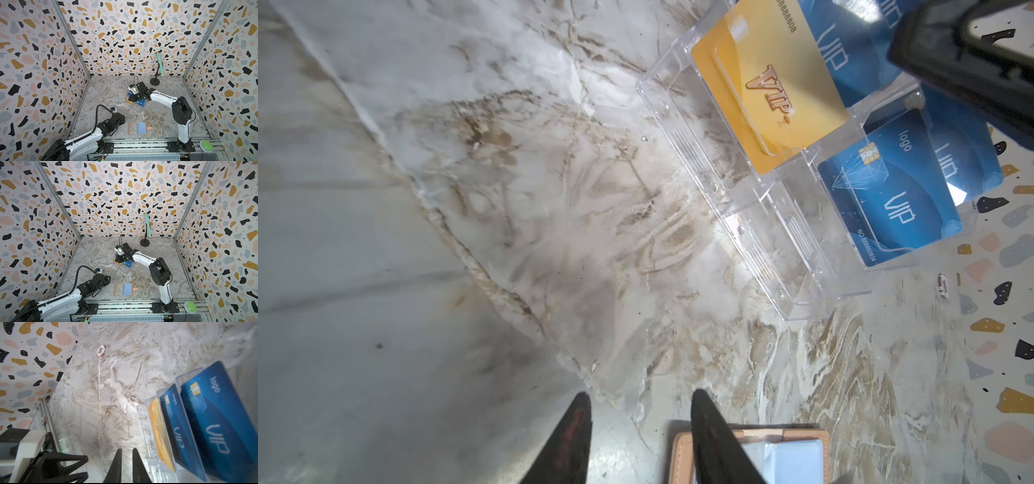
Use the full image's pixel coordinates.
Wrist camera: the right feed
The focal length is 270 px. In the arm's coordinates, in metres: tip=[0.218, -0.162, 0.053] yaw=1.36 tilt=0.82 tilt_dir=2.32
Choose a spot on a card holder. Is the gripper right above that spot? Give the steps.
Card holder: at (682, 445)
Spot straight below the gripper: (588, 380)
Error right in the picture ~ 0.056 m
Error up in the picture ~ -0.038 m
Picture right, in the arm's axes = (cos(yaw), sin(yaw)) = (cos(1.36), sin(1.36)) = (0.209, 0.978)
Picture up, in the arm's axes = (-sin(yaw), cos(yaw)) = (-0.978, 0.209)
Move = error right * picture right + error up * picture up = 0.056 * (0.209, 0.978) + (-0.038) * (-0.978, 0.209) = (0.049, 0.047) m
Target = tip + move = (0.218, -0.162) + (0.049, 0.047) = (0.267, -0.115) m
Distance to move = sqrt(0.049**2 + 0.047**2) = 0.068 m
Lined up (within 0.02 m)? 0.068 >= 0.02, so no
